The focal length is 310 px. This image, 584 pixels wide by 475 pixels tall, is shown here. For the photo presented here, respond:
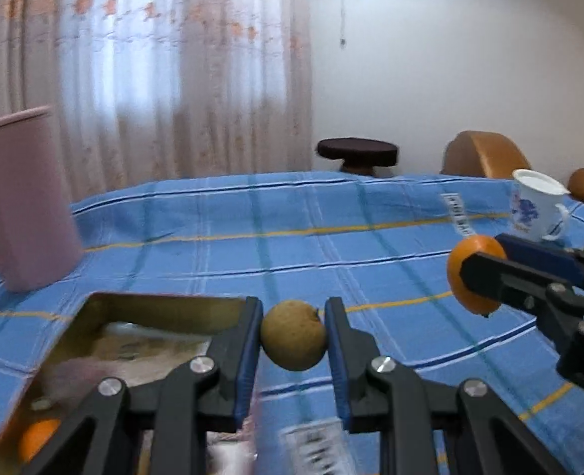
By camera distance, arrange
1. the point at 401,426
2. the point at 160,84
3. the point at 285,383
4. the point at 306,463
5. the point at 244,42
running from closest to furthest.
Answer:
the point at 401,426 < the point at 306,463 < the point at 285,383 < the point at 160,84 < the point at 244,42

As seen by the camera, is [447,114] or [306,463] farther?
[447,114]

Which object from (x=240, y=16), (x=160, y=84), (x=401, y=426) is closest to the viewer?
(x=401, y=426)

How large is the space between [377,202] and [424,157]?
2234mm

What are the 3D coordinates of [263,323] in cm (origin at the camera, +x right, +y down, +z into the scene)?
(-1.0, 3.2, 10.9)

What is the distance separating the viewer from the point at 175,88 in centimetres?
120.7

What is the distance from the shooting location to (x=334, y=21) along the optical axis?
2108mm

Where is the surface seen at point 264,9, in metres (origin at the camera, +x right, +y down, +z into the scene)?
(-0.184, -1.503, 1.618)

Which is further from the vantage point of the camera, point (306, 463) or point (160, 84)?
point (160, 84)

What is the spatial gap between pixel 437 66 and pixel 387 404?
8.691ft

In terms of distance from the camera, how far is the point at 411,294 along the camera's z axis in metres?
0.293

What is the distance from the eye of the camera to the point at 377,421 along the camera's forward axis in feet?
0.220

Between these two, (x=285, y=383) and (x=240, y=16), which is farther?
(x=240, y=16)

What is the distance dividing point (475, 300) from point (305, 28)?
2.630 meters

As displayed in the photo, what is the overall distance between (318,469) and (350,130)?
2.613 metres

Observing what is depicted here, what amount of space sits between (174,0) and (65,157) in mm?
859

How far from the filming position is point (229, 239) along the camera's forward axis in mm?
397

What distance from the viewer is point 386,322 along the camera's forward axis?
257mm

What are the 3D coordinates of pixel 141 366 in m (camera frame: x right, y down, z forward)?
(-0.119, 0.102, 0.207)

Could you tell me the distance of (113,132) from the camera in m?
0.968

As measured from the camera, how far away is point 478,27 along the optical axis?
1.692 meters

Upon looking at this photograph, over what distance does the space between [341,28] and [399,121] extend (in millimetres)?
944

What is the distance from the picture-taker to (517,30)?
61.29 inches
